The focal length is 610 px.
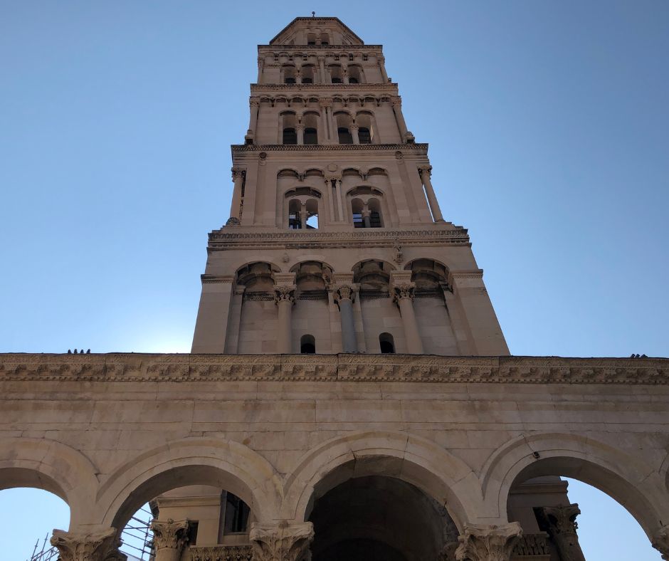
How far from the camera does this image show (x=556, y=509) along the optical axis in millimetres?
15484

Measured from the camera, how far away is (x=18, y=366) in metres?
13.7

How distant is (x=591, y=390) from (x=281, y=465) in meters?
7.36

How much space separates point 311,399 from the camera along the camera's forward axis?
13.6 meters

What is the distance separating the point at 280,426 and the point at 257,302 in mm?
8251

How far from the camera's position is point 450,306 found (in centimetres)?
2041

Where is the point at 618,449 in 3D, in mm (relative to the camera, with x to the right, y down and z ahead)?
(5992, 3562, 12852)

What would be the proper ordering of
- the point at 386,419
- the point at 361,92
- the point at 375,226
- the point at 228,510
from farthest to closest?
the point at 361,92 → the point at 375,226 → the point at 228,510 → the point at 386,419

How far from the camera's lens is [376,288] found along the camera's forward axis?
21234 millimetres

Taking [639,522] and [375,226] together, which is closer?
[639,522]

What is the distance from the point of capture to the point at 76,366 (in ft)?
45.1

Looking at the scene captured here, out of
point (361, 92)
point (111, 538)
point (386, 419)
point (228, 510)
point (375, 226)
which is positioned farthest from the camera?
point (361, 92)

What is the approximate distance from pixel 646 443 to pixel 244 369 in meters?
8.90

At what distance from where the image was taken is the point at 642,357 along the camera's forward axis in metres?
14.5

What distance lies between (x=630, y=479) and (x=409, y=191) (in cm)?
1551

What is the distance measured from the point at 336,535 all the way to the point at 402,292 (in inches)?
306

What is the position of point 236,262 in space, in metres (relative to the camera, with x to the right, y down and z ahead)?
(-3.44, -0.64, 21.44)

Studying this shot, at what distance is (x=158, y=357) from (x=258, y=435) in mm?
3080

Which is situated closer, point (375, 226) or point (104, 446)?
point (104, 446)

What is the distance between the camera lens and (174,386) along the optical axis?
13734 millimetres

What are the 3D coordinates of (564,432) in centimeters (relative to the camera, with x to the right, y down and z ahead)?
(497, 328, 1316)

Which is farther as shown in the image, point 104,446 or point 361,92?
point 361,92

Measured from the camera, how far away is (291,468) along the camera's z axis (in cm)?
1217
